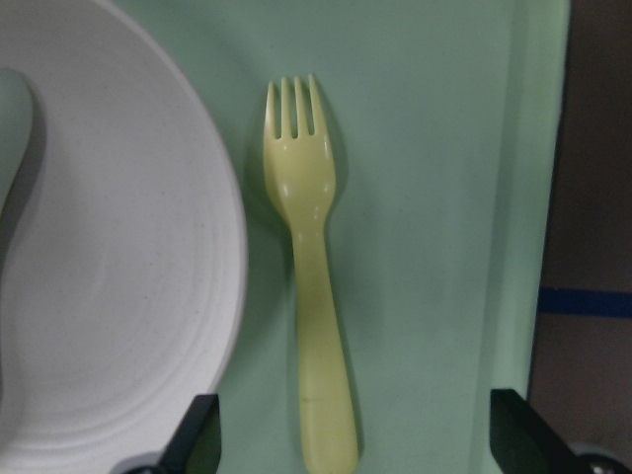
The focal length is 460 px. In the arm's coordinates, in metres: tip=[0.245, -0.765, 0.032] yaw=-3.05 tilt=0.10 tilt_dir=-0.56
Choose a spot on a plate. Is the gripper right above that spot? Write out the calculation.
Plate: pixel (123, 234)
Where the gripper would land: (353, 386)
Gap right in the picture: about -0.087 m
Gap up in the picture: about 0.060 m
Picture right, in the arm's axes = (cos(yaw), sin(yaw)) = (cos(-3.05), sin(-3.05)) = (-0.996, -0.091)
Picture up, in the arm's axes = (-sin(yaw), cos(yaw)) = (0.091, -0.996)
Move = gap right * picture right + gap up * picture up = -0.087 * (-0.996, -0.091) + 0.060 * (0.091, -0.996) = (0.092, -0.052) m
New position = tip + move = (0.245, -0.765) + (0.092, -0.052) = (0.337, -0.817) m
Distance to move = sqrt(0.092^2 + (-0.052)^2) = 0.106 m
Lined up (within 0.02 m)? 0.106 >= 0.02, so no
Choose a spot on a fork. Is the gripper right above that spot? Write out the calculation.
Fork: pixel (299, 172)
Where the gripper would land: (353, 386)
Gap right in the picture: about -0.018 m
Gap up in the picture: about 0.082 m
Picture right, in the arm's axes = (cos(yaw), sin(yaw)) = (cos(-3.05), sin(-3.05)) = (-0.996, -0.091)
Picture up, in the arm's axes = (-sin(yaw), cos(yaw)) = (0.091, -0.996)
Move = gap right * picture right + gap up * picture up = -0.018 * (-0.996, -0.091) + 0.082 * (0.091, -0.996) = (0.025, -0.080) m
New position = tip + move = (0.245, -0.765) + (0.025, -0.080) = (0.270, -0.845) m
Distance to move = sqrt(0.025^2 + (-0.080)^2) = 0.084 m
Lined up (within 0.02 m)? 0.084 >= 0.02, so no
